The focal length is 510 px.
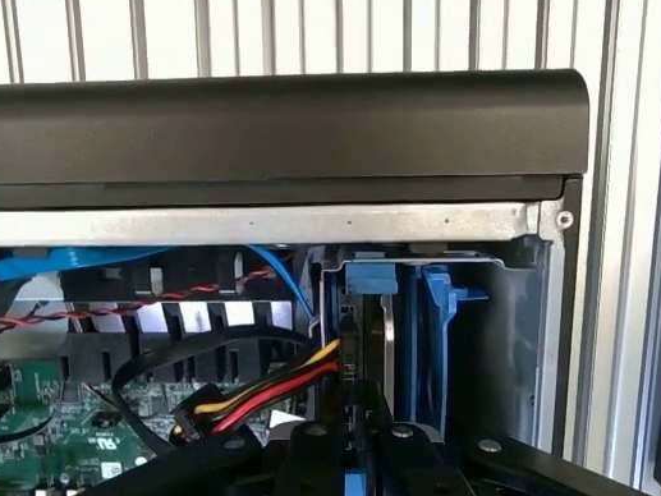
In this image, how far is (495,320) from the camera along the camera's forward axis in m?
0.20

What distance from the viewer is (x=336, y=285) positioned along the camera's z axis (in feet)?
0.56

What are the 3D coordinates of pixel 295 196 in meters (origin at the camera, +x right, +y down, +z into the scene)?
(-0.010, -0.015, 0.146)

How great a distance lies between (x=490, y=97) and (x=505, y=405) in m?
0.12

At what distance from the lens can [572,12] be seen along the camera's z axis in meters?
0.31

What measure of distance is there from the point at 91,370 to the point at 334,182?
16.5 cm

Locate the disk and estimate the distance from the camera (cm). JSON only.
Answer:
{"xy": [367, 329], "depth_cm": 17.3}

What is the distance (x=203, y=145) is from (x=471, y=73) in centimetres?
8.1

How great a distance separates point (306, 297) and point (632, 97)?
0.801ft

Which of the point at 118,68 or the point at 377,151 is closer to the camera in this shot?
the point at 377,151

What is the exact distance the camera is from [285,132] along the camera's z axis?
0.14 m

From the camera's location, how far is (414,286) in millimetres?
203

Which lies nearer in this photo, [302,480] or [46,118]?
[302,480]

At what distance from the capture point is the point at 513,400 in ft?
0.63

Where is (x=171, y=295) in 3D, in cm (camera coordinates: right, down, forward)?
(-6.7, 2.0, 21.0)

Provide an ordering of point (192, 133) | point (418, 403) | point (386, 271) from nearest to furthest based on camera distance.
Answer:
point (192, 133) → point (386, 271) → point (418, 403)

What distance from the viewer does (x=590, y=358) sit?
33.7cm

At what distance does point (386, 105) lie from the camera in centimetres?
14.3
